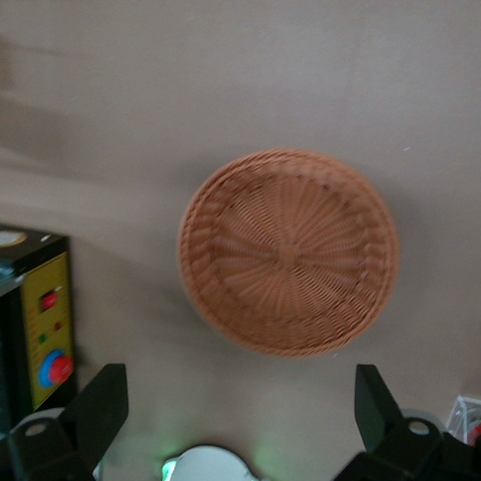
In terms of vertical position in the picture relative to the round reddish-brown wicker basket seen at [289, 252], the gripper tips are further down.
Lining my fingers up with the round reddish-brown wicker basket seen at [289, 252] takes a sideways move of 3.7 centimetres right.
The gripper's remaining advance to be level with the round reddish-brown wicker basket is 39.6 centimetres.
